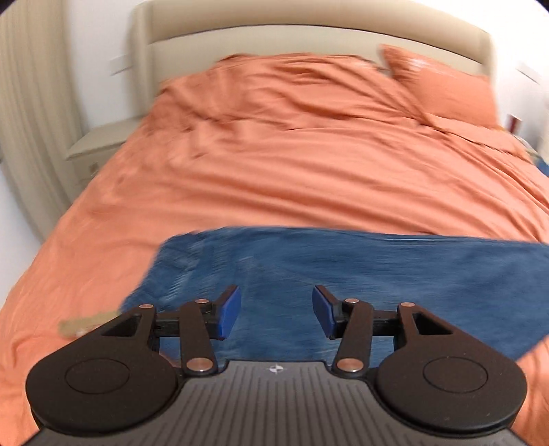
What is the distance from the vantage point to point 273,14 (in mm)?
826

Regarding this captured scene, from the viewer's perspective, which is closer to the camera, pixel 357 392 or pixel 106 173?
pixel 357 392

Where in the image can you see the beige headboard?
(308, 37)

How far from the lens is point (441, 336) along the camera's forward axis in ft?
0.209

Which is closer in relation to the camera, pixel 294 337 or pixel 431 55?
pixel 294 337

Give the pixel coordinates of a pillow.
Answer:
(442, 85)

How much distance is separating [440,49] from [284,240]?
1.384 meters

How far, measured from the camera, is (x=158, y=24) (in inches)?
31.48

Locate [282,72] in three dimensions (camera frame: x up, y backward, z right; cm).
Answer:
(52.6, -75.1, 2.3)

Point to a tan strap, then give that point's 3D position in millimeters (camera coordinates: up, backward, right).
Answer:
(85, 324), at (-131, -260, -259)

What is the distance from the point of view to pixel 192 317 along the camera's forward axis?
86 millimetres

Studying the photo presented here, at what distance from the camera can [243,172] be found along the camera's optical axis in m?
0.513

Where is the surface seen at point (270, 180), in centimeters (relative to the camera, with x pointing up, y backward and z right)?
(9.1, -48.4, -1.0)

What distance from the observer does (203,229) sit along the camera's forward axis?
390 millimetres

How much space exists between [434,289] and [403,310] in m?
0.303

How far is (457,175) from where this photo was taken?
0.534 meters

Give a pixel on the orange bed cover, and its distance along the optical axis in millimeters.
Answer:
(292, 164), 548 millimeters

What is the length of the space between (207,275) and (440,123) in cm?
95.8

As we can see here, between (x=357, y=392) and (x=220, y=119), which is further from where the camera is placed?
(x=220, y=119)

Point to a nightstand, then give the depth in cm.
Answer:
[100,144], 94.7 cm

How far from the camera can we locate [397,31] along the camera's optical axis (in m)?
0.853

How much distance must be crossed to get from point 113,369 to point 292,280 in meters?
0.276

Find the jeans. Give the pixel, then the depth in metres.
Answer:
(360, 268), 0.350 metres
